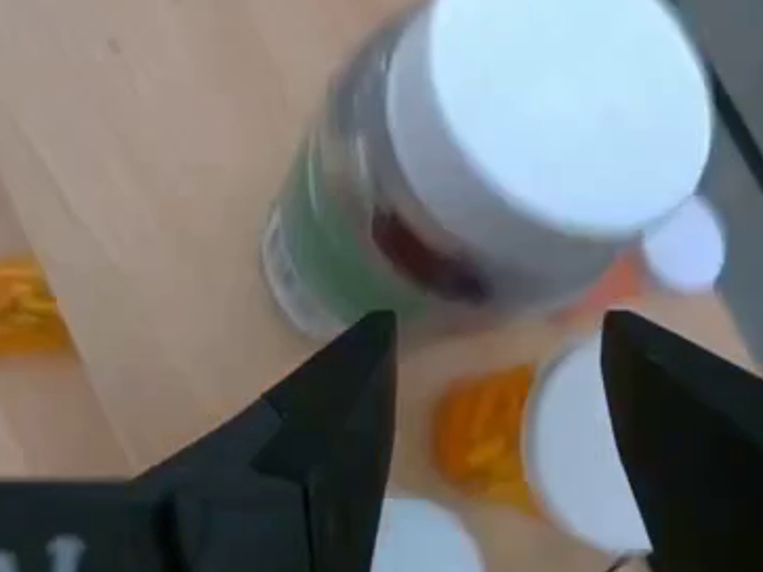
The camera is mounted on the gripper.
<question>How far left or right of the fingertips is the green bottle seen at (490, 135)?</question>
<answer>left by 0.2cm</answer>
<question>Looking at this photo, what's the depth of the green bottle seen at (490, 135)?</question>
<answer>9.2cm</answer>
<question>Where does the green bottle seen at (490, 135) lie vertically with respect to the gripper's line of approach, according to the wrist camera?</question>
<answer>up by 3.7cm</answer>
